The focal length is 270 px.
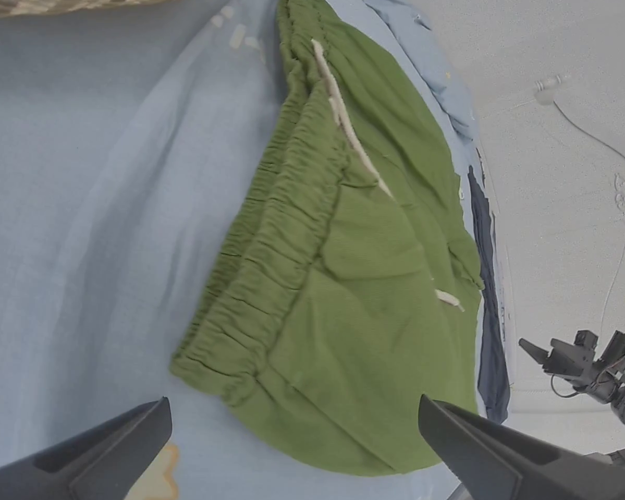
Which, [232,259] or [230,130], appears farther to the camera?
[230,130]

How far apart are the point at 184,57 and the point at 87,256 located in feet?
0.386

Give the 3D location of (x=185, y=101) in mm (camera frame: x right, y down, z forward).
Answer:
(-63, -76, 119)

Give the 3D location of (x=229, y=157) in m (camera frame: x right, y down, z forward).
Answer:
(-0.043, -0.049, 0.134)

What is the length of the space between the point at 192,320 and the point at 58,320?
0.167ft

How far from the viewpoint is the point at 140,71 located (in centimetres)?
10.3

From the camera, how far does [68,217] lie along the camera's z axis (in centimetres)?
7.4

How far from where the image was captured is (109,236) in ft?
0.276

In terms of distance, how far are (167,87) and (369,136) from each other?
0.143 meters

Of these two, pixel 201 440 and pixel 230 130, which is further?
pixel 230 130

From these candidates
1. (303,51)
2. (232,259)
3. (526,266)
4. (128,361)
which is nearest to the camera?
(128,361)

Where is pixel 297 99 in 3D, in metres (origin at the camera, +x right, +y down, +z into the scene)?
(-0.008, -0.089, 0.149)

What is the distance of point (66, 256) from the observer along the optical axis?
71 mm

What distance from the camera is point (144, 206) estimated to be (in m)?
0.097

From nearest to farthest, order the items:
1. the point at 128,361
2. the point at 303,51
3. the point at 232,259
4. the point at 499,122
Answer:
the point at 128,361 < the point at 232,259 < the point at 303,51 < the point at 499,122

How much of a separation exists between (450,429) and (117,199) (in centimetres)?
14.5

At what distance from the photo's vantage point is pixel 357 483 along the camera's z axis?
14.8 cm

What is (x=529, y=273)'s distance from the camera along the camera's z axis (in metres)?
0.826

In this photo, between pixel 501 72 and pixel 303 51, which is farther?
pixel 501 72

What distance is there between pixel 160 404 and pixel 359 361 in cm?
8.5

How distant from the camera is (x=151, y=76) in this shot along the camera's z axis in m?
0.107

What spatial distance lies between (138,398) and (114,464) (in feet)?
0.120

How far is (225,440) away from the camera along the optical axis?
0.097 meters
